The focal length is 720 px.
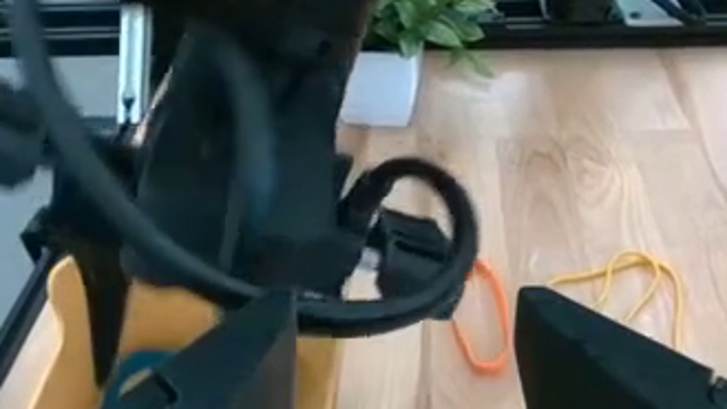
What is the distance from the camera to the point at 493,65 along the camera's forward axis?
1.959 feet

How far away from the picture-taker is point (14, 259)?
1.58m

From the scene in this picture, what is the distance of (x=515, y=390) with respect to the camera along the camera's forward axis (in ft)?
1.20

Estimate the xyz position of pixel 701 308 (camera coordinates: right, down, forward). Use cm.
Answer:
(18.4, 5.6, 39.7)

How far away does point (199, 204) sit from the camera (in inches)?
7.22

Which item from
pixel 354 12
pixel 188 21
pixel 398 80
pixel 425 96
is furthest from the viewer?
pixel 425 96

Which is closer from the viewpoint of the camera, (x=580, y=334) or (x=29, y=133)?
(x=580, y=334)

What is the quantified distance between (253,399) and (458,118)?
482 millimetres

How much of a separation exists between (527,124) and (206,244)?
0.39 metres

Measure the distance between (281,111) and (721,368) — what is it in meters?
0.28

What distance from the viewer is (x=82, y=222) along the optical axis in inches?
9.01

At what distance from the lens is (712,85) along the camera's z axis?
55.7cm

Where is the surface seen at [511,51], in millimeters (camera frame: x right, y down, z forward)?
(125, -130, 611)

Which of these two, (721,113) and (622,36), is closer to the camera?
(721,113)

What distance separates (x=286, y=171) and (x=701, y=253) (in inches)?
12.77

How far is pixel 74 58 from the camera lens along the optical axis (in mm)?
657

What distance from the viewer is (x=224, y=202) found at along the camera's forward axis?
0.601ft

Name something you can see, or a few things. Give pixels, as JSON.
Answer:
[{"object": "orange band", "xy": [482, 321]}]
